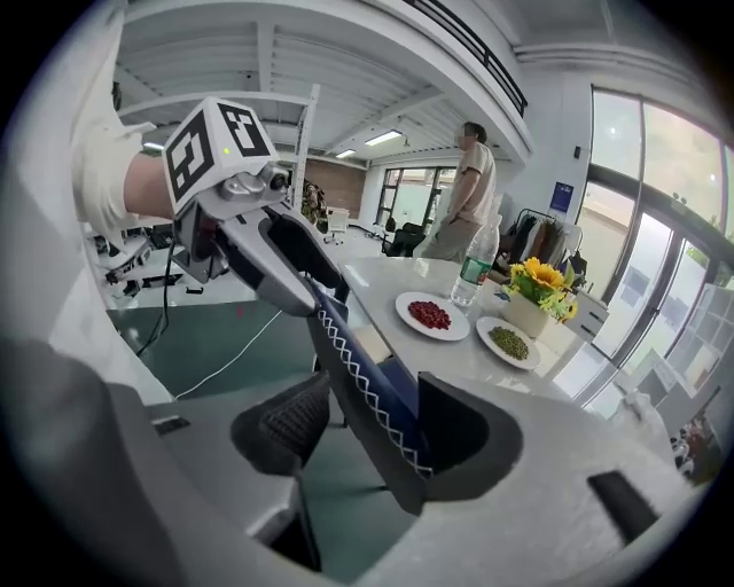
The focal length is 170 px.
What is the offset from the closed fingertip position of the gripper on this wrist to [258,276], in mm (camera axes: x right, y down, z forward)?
(-76, -63, 9)

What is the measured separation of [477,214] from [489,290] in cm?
79.1

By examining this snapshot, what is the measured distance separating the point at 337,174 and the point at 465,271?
6.30 metres

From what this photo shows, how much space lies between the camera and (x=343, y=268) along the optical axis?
18.48 inches

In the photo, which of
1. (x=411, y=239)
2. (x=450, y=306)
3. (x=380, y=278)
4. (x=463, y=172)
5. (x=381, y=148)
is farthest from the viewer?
(x=381, y=148)

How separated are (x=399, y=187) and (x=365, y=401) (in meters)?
6.08

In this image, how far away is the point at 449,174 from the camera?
3.62m

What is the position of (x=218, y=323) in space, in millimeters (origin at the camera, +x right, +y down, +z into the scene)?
(-1106, 246, 1012)

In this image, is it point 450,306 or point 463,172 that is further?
point 463,172

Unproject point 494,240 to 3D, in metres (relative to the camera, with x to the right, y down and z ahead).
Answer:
(0.272, -0.109, 0.321)

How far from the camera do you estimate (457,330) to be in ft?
0.95

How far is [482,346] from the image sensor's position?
27.4 cm

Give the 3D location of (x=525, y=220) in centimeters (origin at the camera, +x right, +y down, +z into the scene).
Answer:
(233.1, -104.3, 195.7)

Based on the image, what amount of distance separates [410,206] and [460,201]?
426.8 centimetres

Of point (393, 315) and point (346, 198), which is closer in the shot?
point (393, 315)

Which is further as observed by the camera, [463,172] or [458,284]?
[463,172]

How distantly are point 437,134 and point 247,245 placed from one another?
4.28 meters

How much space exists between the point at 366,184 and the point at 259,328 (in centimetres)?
631.8

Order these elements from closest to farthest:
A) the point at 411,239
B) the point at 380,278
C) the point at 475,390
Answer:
the point at 475,390 < the point at 380,278 < the point at 411,239

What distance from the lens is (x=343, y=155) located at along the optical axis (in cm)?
439.0

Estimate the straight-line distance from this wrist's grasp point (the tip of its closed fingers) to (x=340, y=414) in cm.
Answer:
87.2

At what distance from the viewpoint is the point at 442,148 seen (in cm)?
326.5

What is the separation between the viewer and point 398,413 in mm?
81

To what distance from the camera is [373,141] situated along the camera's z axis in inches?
115.90

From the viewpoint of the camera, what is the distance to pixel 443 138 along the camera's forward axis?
2733mm

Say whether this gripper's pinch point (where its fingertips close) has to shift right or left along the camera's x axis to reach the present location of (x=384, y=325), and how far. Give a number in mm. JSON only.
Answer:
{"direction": "right", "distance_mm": 32}

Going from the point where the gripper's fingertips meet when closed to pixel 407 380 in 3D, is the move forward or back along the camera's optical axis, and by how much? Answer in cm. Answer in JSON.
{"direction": "forward", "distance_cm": 11.3}
